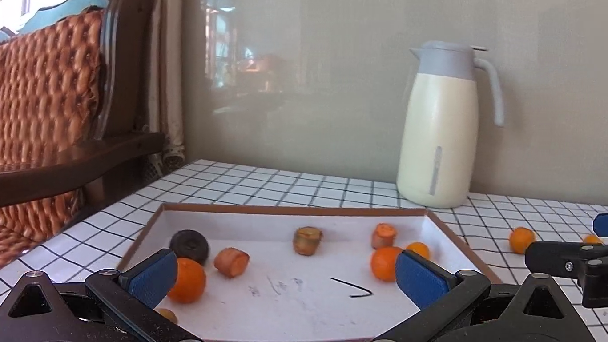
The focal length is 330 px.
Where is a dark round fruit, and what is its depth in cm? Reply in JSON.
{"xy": [187, 243], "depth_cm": 32.8}
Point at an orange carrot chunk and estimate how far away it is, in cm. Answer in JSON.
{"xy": [232, 261], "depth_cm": 31.4}
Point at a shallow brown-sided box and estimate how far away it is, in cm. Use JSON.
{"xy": [288, 297], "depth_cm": 29.7}
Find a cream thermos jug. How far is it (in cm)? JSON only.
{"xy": [437, 158], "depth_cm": 48.8}
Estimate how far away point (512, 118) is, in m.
0.558
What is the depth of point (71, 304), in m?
0.077
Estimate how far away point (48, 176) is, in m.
0.396
